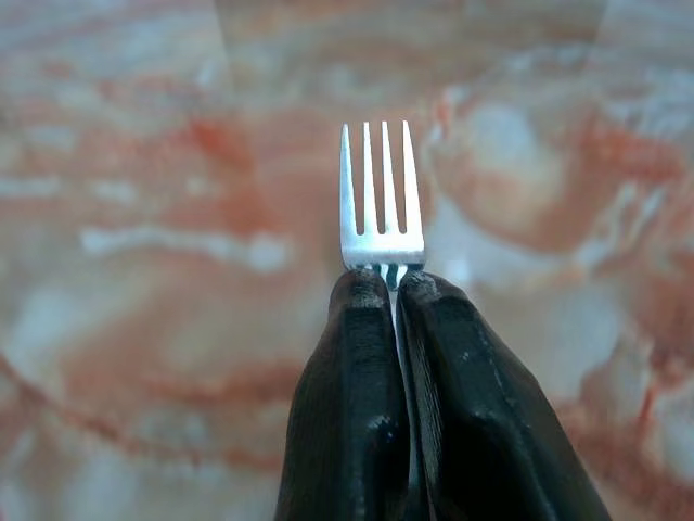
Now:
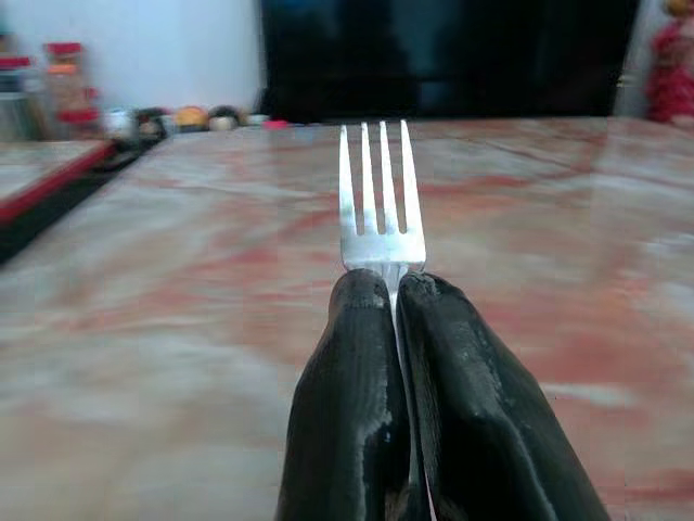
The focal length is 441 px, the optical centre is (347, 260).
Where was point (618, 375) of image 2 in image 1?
[301, 202]
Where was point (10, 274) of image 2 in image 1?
out of view
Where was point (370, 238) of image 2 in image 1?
moved
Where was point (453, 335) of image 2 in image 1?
on the gripper
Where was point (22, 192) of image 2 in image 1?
out of view
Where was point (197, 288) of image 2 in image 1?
out of view
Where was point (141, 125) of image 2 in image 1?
out of view
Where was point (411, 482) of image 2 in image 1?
on the gripper
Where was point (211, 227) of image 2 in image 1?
out of view
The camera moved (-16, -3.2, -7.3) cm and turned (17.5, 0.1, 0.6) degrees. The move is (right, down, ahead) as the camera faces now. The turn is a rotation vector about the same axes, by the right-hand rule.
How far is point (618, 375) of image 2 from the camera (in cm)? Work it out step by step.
Match in image 1: (301, 202)
Lens distortion: small
With the camera's turn undone = (301, 202) rotated by (-17.5, -0.1, -0.6) degrees = (300, 338)
Disparity in x = 300 - 618 = -318 px
Pixels from centre = 300 - 347 = -47 px
Depth = (focal length * move right - pixels from centre * move ahead) / disparity = (441 * (-16) - (-47) * (-7.3)) / (-318) = (-7056 - 343.1) / (-318) = -7399.1 / (-318) = 23.3 cm
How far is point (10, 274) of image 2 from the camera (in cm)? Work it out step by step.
Match in image 1: out of view, so can't triangulate
Estimated depth: about 34.9 cm
